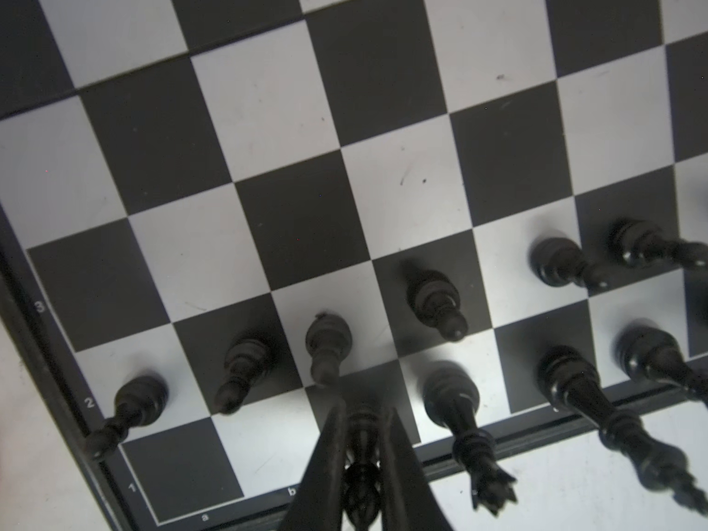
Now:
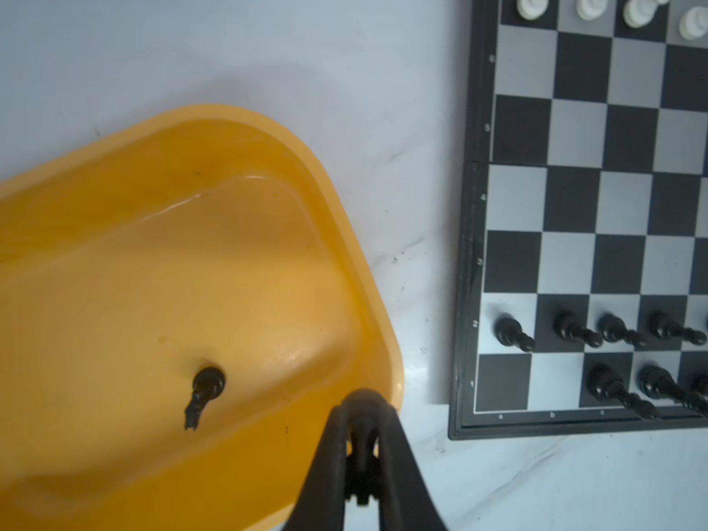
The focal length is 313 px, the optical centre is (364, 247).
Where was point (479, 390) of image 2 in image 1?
[149, 492]
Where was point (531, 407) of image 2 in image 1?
[249, 491]
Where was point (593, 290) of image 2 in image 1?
[274, 283]
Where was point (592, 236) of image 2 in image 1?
[229, 189]
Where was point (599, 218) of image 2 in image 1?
[226, 150]
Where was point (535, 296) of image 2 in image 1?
[170, 328]
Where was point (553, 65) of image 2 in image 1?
out of view
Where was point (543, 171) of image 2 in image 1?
[75, 103]
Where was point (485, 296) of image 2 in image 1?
[82, 356]
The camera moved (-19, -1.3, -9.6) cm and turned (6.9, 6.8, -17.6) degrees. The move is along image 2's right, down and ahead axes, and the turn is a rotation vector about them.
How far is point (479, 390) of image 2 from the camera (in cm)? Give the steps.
Match in image 1: (149, 492)
Lens distortion: small, but non-square pixels can throw off triangulation
Estimated depth ~ 19.2 cm
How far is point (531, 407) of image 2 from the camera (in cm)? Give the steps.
Match in image 1: (249, 491)
Lens distortion: small, but non-square pixels can throw off triangulation
Estimated depth ~ 19.8 cm
